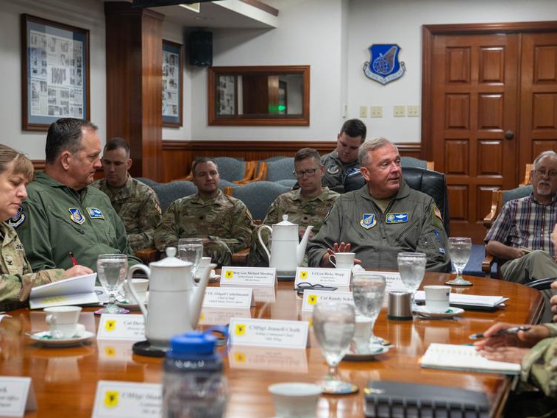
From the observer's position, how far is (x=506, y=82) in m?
8.49

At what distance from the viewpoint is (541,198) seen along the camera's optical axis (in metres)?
4.65

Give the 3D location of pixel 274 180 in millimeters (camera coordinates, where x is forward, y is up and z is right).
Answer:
(8398, 299, -47)

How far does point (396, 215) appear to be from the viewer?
3.54 meters

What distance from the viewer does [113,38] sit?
746 cm

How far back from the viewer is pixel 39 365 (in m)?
1.60

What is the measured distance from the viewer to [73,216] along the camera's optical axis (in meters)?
3.20

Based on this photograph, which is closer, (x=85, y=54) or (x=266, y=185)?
(x=266, y=185)

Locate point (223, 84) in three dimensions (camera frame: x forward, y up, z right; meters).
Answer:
(9.12, 1.43, -0.63)

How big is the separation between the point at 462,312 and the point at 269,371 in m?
0.81

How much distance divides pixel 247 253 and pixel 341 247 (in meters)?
1.44

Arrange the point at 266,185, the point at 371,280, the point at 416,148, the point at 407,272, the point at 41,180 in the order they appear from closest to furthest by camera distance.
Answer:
the point at 371,280 → the point at 407,272 → the point at 41,180 → the point at 266,185 → the point at 416,148

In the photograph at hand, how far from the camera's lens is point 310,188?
4638mm

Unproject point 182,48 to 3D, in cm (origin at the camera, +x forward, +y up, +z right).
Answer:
(891, 180, -107)

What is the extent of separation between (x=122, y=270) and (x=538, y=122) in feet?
23.6

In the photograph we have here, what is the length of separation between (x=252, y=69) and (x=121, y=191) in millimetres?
4127

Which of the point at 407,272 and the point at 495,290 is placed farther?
the point at 495,290

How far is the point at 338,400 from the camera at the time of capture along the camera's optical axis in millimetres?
1349

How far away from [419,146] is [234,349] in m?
7.16

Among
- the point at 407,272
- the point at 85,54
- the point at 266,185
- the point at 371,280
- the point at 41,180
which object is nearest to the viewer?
the point at 371,280

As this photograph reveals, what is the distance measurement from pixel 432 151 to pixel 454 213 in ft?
2.33

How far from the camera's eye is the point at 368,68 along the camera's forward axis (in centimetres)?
878

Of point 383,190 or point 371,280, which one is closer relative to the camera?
point 371,280
